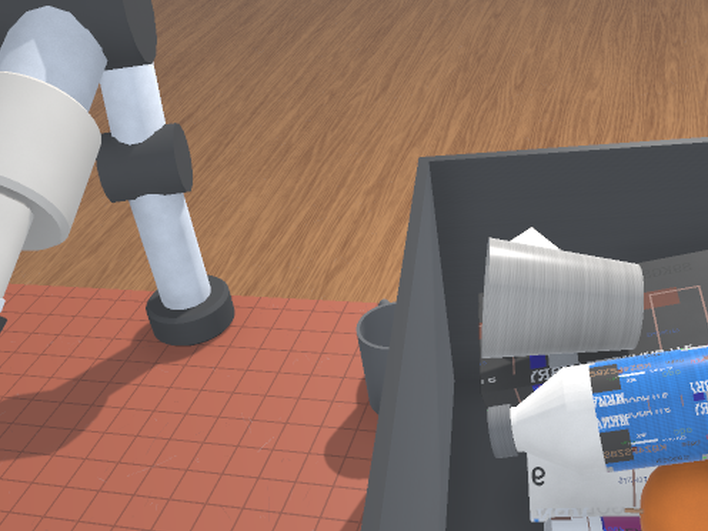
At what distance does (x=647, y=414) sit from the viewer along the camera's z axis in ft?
1.563

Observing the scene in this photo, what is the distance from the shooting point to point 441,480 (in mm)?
658

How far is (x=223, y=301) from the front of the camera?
0.915 metres

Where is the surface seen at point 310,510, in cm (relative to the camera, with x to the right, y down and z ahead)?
(-3.4, 19.0, 70.8)

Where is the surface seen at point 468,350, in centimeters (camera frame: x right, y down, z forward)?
(9.9, 7.3, 78.3)

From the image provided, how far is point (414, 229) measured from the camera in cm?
60.8

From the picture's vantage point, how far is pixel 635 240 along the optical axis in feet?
2.305

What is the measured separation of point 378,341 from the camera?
801 millimetres

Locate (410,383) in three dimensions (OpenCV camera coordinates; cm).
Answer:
(3.2, 6.8, 52.1)

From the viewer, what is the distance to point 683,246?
0.700 m

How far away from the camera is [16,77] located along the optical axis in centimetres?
43.2

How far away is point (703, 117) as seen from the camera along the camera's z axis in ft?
8.291
